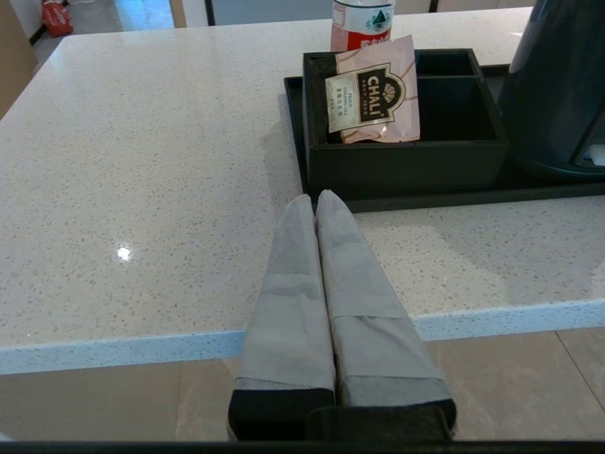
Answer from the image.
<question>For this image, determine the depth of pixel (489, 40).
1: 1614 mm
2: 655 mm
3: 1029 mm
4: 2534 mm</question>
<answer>2</answer>
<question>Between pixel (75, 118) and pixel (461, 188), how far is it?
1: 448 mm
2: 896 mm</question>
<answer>1</answer>
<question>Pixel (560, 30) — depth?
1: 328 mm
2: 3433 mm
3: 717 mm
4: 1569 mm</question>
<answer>1</answer>
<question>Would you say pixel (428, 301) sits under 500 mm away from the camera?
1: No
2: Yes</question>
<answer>2</answer>
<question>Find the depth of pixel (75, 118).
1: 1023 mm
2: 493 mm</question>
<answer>2</answer>
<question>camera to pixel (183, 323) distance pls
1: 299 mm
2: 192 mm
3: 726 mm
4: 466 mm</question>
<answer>1</answer>
